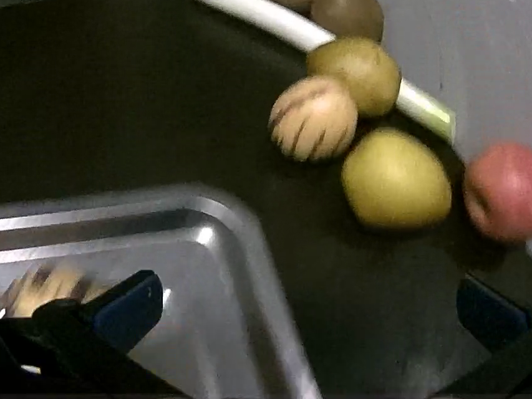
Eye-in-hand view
- Which would a vertical shutter slit moving right-to-left across the frame expose last, the yellow-green pear or the striped pale fruit at (47, 286)?
[A] the yellow-green pear
[B] the striped pale fruit
- B
- Which side of the photo is the yellow-green pear not on, left or right?
[A] left
[B] right
- A
- If you scatter-plot the objects' pixel coordinates on matplotlib's default y-up axes without inverting them, which of the striped pale fruit at (47, 286) or the yellow-green pear is plotted higher?
[A] the yellow-green pear
[B] the striped pale fruit
- B
- To carry something from the red apple over to the striped pale melon, which direction in the camera image does the arm travel, right or left?
[A] left
[B] right
- A
- Starting at the camera, which would the arm touch after the longer straight move, the red apple or the striped pale fruit at (47, 286)?
[A] the red apple
[B] the striped pale fruit
- A
- From the camera's view, does putting your hand on the left side of the striped pale fruit at (47, 286) and pushing move the striped pale fruit at (47, 286) toward the red apple?
[A] no
[B] yes
- B
